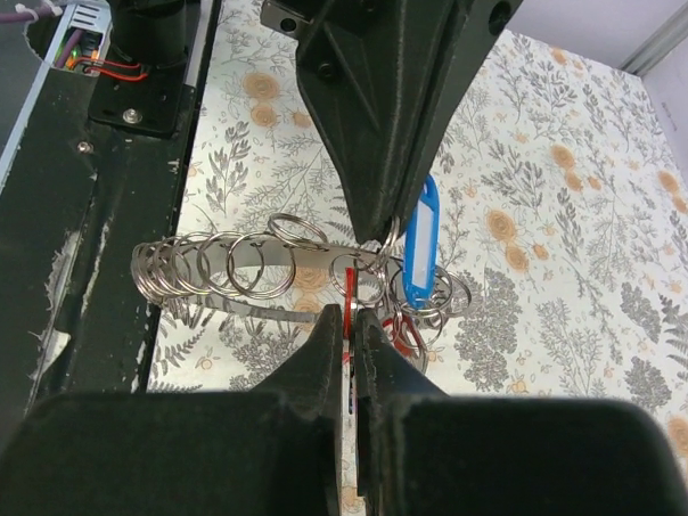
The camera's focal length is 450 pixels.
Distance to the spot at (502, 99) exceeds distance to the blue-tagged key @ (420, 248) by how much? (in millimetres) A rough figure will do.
453 millimeters behind.

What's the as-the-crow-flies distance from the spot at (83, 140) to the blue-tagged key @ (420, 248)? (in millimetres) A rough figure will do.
I get 346 millimeters.

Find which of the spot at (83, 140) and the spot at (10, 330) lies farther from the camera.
That's the spot at (83, 140).

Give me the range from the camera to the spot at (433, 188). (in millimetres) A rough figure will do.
Its depth is about 159 millimeters.

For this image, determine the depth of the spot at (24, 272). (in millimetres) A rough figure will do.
320 millimeters or so.

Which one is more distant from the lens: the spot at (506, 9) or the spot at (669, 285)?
The spot at (669, 285) sits farther back.

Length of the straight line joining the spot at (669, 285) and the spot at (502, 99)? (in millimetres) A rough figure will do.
Approximately 324 millimeters.

